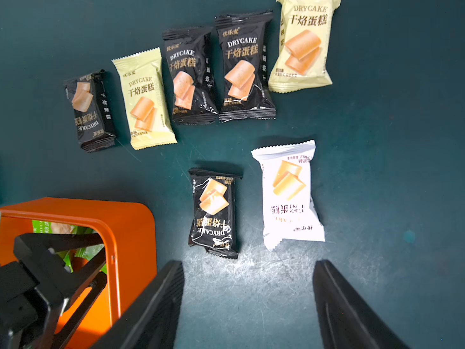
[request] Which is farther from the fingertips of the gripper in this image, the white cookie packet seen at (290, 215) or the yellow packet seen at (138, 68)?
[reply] The yellow packet
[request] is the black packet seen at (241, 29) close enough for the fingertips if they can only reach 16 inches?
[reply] Yes
